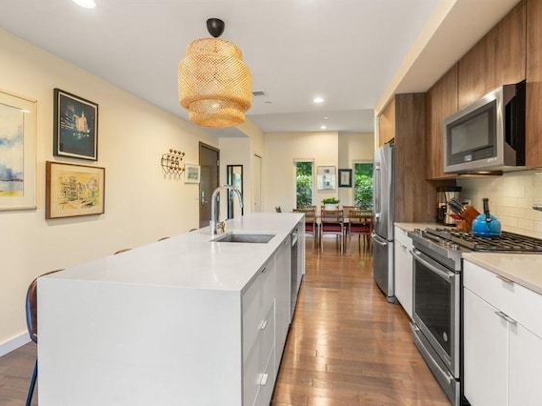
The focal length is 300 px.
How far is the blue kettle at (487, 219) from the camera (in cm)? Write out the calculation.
Endpoints: (486, 198), (486, 237)
True span ≈ 26.6 cm
Apparent span = 237 - 198 = 39 px
Depth = focal length · true span / apparent span = 300 · 26.6 / 39 = 204.6 cm
